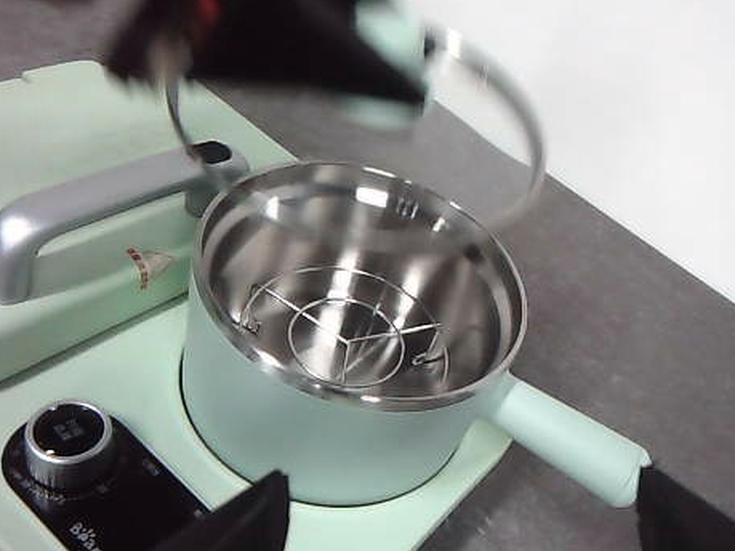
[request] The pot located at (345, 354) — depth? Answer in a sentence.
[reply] The z-distance from the camera to the pot is 37.7 cm.
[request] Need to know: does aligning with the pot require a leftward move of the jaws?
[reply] Yep.
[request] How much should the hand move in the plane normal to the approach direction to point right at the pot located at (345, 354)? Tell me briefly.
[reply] You'd move 6.2 cm to the left and 8.2 cm down.
